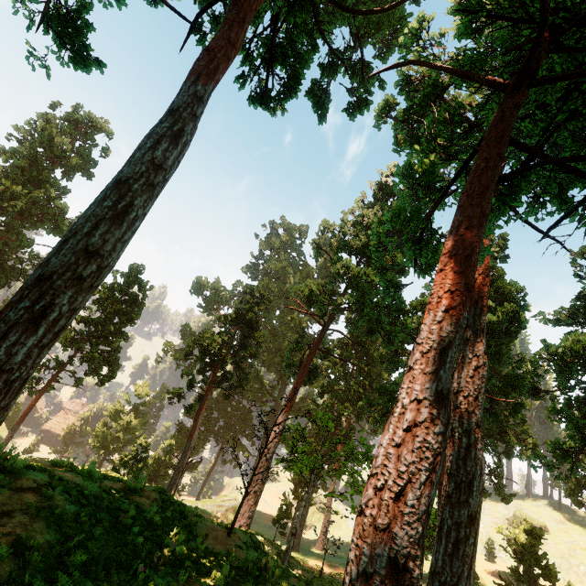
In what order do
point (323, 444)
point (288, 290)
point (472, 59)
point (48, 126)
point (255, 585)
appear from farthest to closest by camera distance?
1. point (288, 290)
2. point (48, 126)
3. point (323, 444)
4. point (255, 585)
5. point (472, 59)

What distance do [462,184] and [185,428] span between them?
59093mm

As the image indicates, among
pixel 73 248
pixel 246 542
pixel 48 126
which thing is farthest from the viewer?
pixel 48 126

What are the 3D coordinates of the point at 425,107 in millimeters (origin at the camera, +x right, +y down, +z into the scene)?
(3835, -5374, 8492)

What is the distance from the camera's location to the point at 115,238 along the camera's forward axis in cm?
619

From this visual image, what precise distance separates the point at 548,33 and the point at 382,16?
10.8 m

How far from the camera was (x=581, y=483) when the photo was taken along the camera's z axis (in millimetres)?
33625

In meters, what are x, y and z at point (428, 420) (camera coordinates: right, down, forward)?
(1.26, 1.19, 2.73)

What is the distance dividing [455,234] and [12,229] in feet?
160

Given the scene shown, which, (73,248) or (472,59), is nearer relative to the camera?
(73,248)

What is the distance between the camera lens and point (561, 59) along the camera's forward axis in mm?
6531

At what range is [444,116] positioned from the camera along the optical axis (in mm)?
7887

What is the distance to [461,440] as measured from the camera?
9.08 meters

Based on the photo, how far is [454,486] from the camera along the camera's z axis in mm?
8695

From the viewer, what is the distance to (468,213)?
4246 millimetres

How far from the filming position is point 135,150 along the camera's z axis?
22.3 feet

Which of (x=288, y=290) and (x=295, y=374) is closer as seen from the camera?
(x=295, y=374)

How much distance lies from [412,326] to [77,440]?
9321cm

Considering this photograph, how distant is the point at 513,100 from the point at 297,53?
1586cm

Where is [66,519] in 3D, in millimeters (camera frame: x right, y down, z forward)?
(-4798, 4798, 6203)

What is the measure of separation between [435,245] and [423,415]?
631cm

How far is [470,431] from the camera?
912 cm

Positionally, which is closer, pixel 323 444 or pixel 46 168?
pixel 323 444
